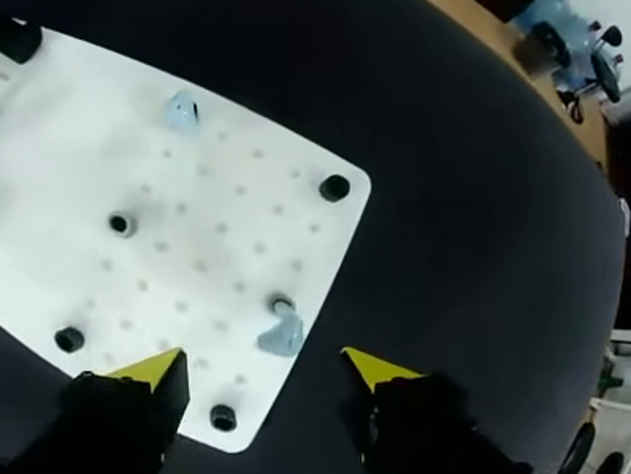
From the lens, the stands near (121, 225) is about 129 millimetres away.
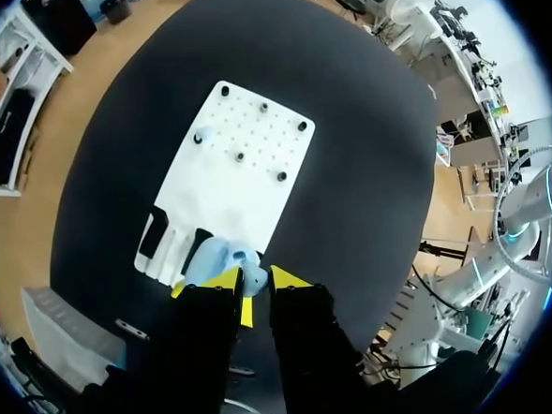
From the lens, the spot at (410, 92) is about 358 millimetres away.
